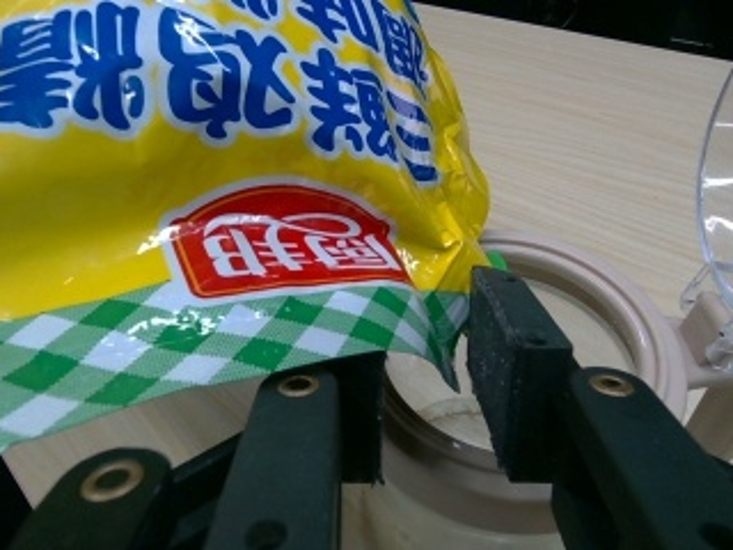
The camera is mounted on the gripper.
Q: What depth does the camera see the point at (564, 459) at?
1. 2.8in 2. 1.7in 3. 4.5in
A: 1. 2.8in
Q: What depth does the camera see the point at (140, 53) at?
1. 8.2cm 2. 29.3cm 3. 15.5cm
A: 1. 8.2cm
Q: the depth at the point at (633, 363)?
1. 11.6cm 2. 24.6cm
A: 1. 11.6cm
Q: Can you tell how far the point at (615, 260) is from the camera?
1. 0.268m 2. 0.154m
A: 1. 0.268m
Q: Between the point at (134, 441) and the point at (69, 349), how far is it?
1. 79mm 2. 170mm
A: 2. 170mm
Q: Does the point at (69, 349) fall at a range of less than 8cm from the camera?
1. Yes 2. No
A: 1. Yes
